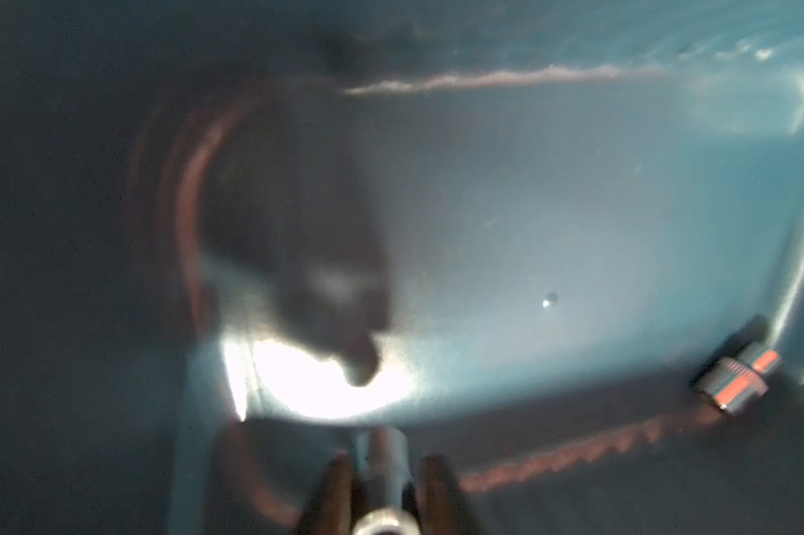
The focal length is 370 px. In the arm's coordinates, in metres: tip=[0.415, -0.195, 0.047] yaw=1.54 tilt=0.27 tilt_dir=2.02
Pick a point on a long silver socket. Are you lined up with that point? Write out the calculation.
Long silver socket: pixel (386, 531)
Spot straight below the gripper: (386, 474)
Gap right in the image ≈ -0.003 m
Gap up in the image ≈ -0.003 m
Image right, in the arm's axes = (cos(yaw), sin(yaw)) = (cos(1.54), sin(1.54)) = (0.031, 1.000)
Image up, in the arm's axes = (-sin(yaw), cos(yaw)) = (-1.000, 0.031)
Move = gap right * image right + gap up * image up = -0.003 * (0.031, 1.000) + (-0.003) * (-1.000, 0.031) = (0.003, -0.003) m
Target = tip + move = (0.415, -0.195) + (0.003, -0.003) = (0.418, -0.198) m
Length of the move = sqrt(0.003^2 + (-0.003)^2) = 0.004 m
Lined up (within 0.02 m)? 0.004 < 0.02, so yes
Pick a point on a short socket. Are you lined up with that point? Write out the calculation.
Short socket: pixel (734, 380)
Spot straight below the gripper: (386, 474)
Gap right in the image ≈ 0.148 m
Gap up in the image ≈ -0.013 m (as if seen from straight overhead; perspective puts the point's pixel above the landing spot)
Image right, in the arm's axes = (cos(yaw), sin(yaw)) = (cos(1.54), sin(1.54)) = (0.031, 1.000)
Image up, in the arm's axes = (-sin(yaw), cos(yaw)) = (-1.000, 0.031)
Move = gap right * image right + gap up * image up = 0.148 * (0.031, 1.000) + (-0.013) * (-1.000, 0.031) = (0.018, 0.148) m
Target = tip + move = (0.415, -0.195) + (0.018, 0.148) = (0.433, -0.047) m
Length of the move = sqrt(0.018^2 + 0.148^2) = 0.149 m
Lined up (within 0.02 m)? 0.149 >= 0.02, so no
